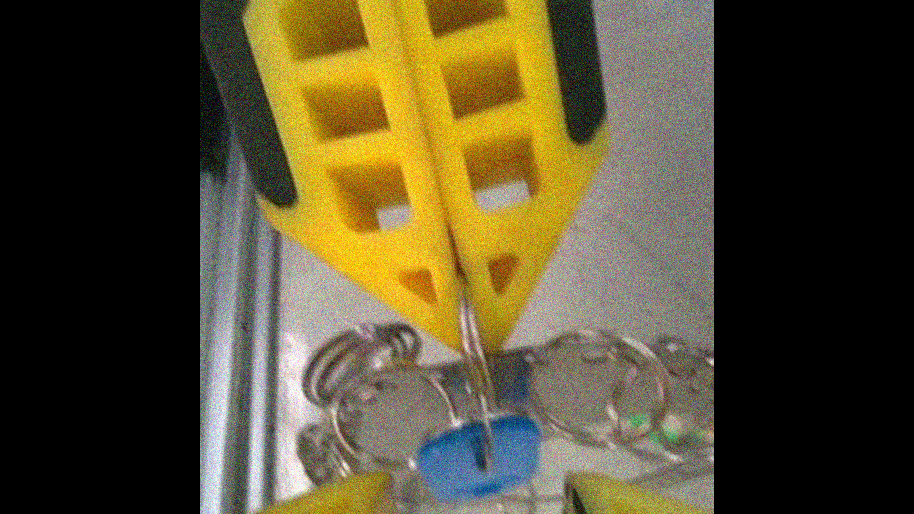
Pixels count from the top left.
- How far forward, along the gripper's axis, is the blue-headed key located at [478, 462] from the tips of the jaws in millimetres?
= 18
